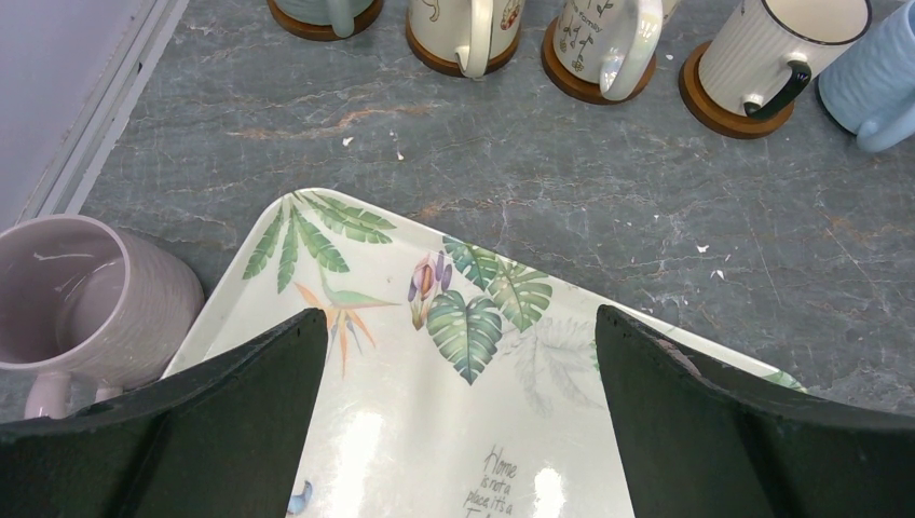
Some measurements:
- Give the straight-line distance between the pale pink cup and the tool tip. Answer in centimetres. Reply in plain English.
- The gap is 31.9 centimetres.
